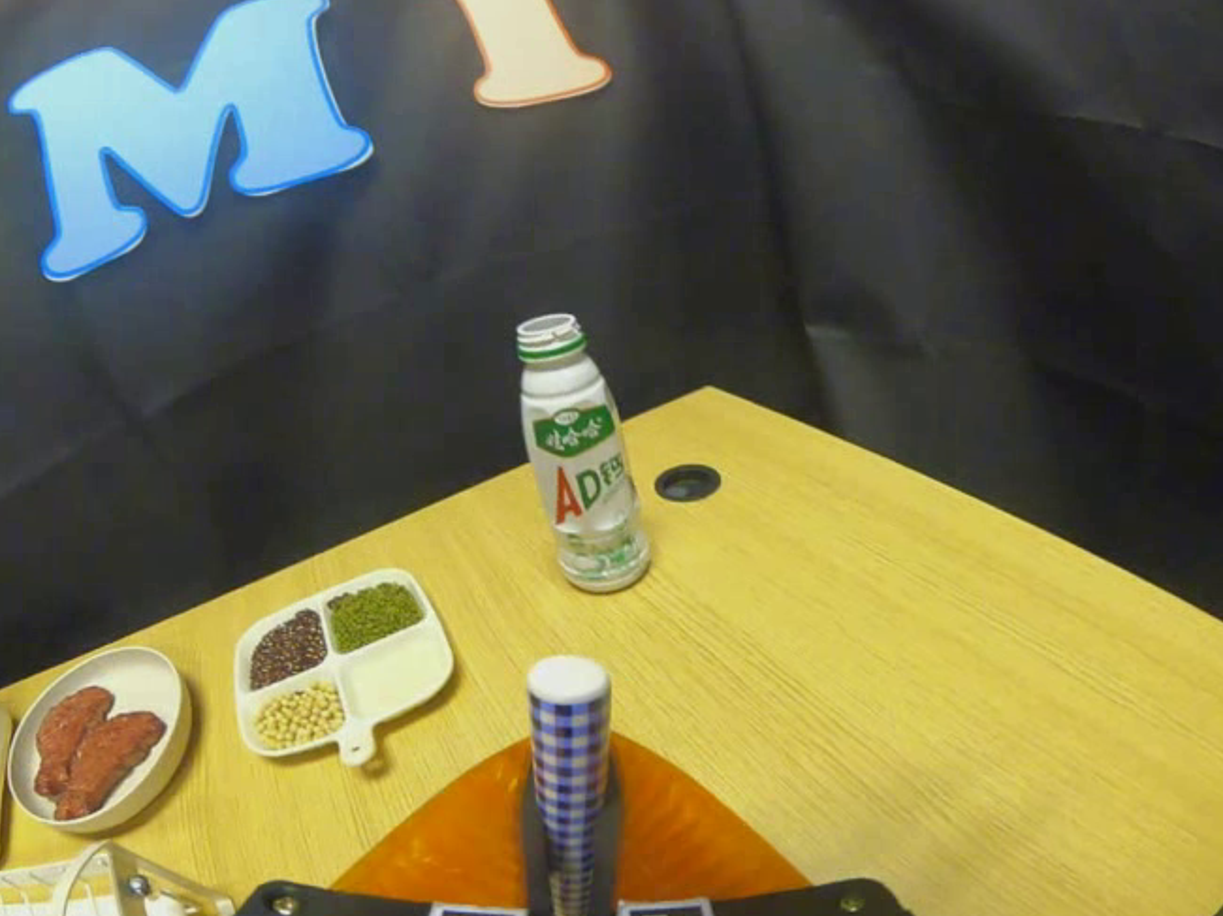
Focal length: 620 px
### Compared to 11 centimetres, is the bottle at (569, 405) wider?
no

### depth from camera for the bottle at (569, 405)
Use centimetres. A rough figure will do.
Close to 32 centimetres.

